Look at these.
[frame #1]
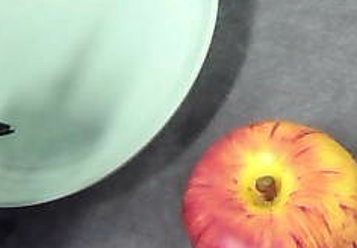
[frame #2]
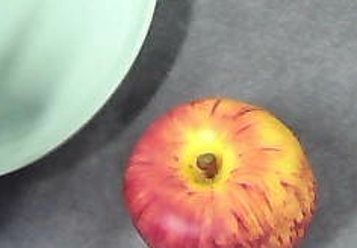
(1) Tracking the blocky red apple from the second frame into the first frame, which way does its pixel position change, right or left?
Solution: right
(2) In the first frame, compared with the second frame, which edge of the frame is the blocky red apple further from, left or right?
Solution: left
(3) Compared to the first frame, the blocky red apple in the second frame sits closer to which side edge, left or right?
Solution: left
